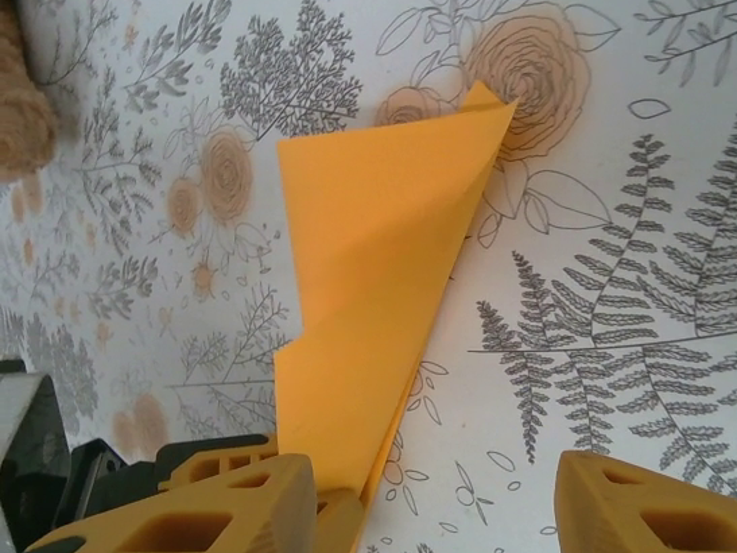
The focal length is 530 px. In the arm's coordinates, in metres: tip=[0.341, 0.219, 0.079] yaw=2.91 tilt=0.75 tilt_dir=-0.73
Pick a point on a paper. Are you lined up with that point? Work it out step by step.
Paper: pixel (381, 200)
Spot straight below the gripper: (586, 390)
Offset right in the picture ≈ -0.049 m
Offset up in the picture ≈ 0.050 m
Picture right, in the arm's axes = (cos(yaw), sin(yaw)) = (cos(2.91), sin(2.91)) = (-0.973, 0.230)
Picture up, in the arm's axes = (-sin(yaw), cos(yaw)) = (-0.230, -0.973)
Move = offset right × picture right + offset up × picture up = -0.049 × (-0.973, 0.230) + 0.050 × (-0.230, -0.973) = (0.036, -0.060) m
Target = tip + move = (0.341, 0.219) + (0.036, -0.060) = (0.377, 0.159) m
Distance to move = √(0.036² + (-0.060)²) = 0.070 m
Lined up (within 0.02 m)? 0.070 ≥ 0.02, so no
